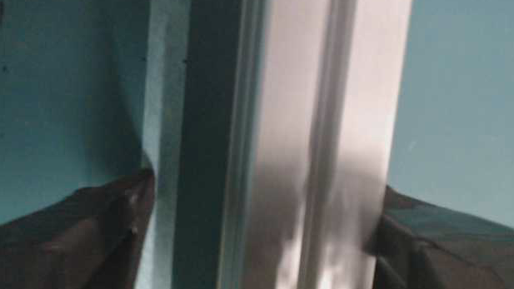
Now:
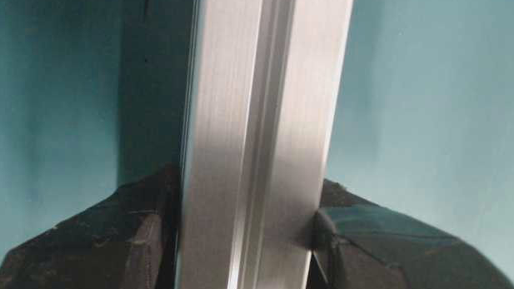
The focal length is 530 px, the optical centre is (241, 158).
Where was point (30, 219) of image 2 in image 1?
out of view
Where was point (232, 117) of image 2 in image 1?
moved
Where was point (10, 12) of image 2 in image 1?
out of view
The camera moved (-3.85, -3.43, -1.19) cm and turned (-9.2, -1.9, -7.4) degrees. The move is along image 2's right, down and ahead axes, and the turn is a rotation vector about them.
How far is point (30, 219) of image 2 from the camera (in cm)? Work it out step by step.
Match in image 1: out of view, so can't triangulate
Depth by eye ≈ 15.0 cm
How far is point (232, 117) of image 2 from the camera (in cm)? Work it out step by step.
Match in image 1: it moved, so can't triangulate
Depth by eye ≈ 10.6 cm
